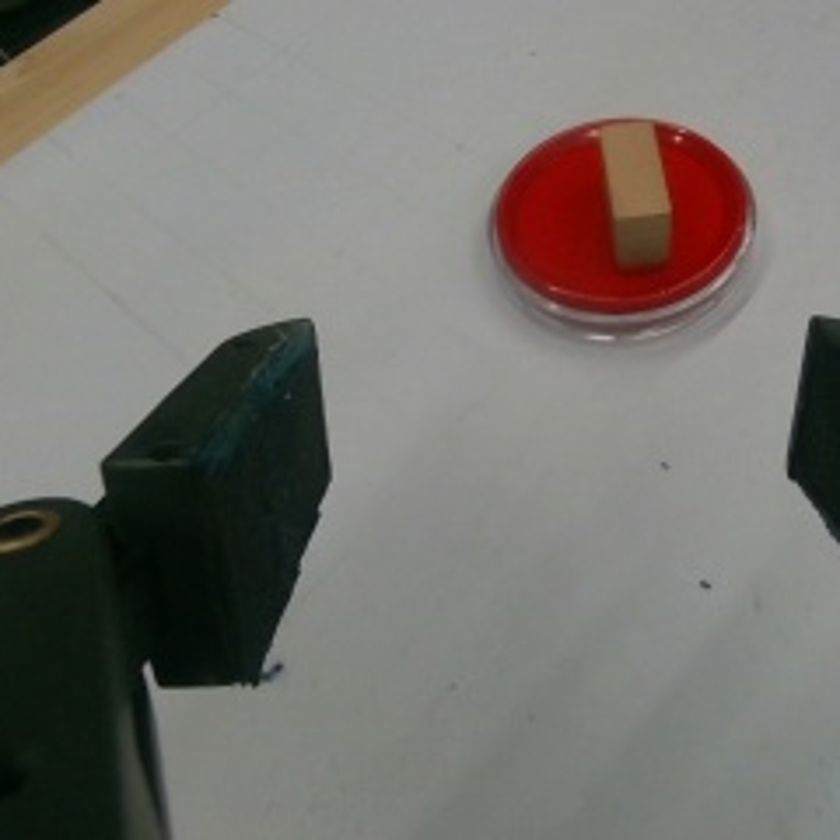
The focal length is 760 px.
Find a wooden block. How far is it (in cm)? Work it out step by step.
Location: (628, 138)
Edge pixels: (630, 125), (646, 268)
Span in pixels = sqrt((646 - 630)^2 + (268 - 125)^2) = 144 px
True span: about 4.0 cm
Distance from the camera = focal length * true span / span in pixels = 760 * 4.0 / 144 = 21.1 cm
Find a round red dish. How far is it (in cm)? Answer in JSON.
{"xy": [551, 222], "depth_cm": 23.2}
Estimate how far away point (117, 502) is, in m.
0.074
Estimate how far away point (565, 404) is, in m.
0.216
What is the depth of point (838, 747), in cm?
16.6
